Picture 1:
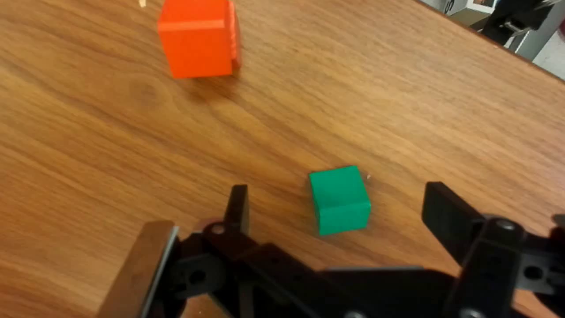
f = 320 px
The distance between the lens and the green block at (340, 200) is eighteen centimetres.
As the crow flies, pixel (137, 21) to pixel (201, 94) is five centimetres.
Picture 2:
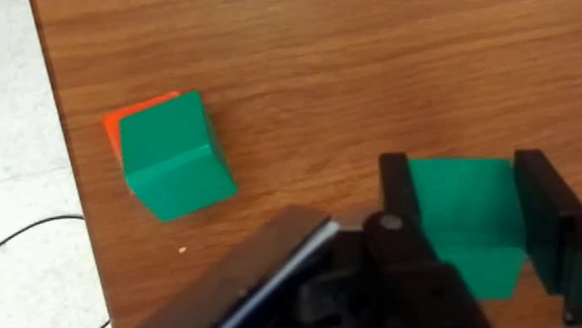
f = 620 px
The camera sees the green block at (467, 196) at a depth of fifteen centimetres.
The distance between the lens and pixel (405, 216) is thirteen centimetres.
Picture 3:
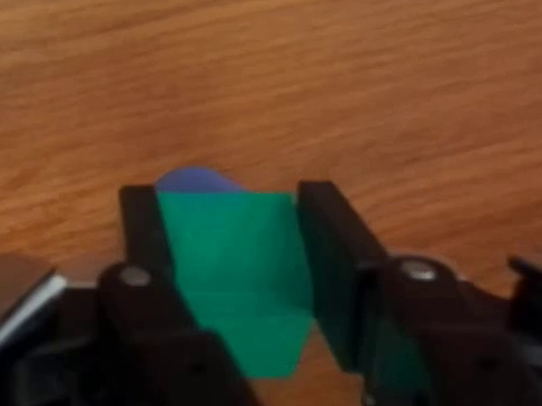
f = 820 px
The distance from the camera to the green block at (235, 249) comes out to sixteen centimetres.
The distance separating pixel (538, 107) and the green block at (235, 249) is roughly thirteen centimetres.
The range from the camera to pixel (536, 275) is thirteen centimetres.
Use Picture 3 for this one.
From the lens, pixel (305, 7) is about twenty-three centimetres away.
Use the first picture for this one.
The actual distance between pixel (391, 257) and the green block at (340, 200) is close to six centimetres.
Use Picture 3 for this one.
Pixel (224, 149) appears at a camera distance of twenty-three centimetres.
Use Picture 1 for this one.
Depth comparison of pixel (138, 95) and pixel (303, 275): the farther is pixel (138, 95).
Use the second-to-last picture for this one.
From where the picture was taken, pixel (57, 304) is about one hundred one centimetres away.
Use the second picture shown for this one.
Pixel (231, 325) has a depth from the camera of ten centimetres.
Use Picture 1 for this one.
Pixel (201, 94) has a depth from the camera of nineteen centimetres.
